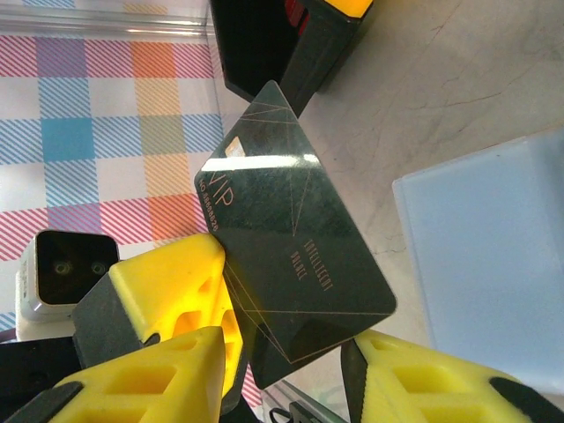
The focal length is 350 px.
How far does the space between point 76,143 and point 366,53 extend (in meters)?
0.623

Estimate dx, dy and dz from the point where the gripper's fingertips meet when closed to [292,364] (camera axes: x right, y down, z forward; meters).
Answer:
(0.002, 0.007, 0.002)

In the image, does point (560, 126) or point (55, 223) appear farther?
point (55, 223)

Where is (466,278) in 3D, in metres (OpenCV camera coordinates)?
(0.086, 0.030, 0.157)

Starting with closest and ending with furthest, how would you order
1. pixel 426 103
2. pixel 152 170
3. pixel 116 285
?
pixel 116 285 → pixel 426 103 → pixel 152 170

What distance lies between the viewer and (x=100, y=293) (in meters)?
0.124

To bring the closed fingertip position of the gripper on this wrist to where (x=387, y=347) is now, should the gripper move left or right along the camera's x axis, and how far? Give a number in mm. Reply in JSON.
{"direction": "right", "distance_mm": 23}

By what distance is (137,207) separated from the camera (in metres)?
0.675

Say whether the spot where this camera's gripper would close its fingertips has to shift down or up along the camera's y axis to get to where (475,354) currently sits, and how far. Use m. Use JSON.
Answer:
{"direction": "down", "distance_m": 0.032}

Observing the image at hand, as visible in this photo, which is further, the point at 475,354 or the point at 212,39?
the point at 212,39

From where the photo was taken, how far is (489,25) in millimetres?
152

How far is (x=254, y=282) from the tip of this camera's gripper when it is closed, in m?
0.022

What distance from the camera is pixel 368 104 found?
0.241 meters

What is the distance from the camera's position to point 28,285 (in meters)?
0.164

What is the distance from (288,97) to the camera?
0.279 m

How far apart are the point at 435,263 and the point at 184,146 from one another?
652mm

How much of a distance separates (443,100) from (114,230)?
625mm

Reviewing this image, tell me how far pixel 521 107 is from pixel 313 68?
0.450ft

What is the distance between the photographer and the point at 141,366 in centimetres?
7.0

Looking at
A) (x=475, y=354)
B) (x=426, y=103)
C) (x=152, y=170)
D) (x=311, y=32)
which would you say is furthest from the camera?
(x=152, y=170)

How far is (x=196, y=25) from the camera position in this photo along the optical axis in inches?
30.30

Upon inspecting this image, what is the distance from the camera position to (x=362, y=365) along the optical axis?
7.2 centimetres

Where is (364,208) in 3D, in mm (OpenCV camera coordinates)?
(66, -3, 263)

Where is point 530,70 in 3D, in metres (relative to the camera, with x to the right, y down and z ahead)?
(0.102, -0.057, 0.139)

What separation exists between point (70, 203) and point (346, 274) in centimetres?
68.7
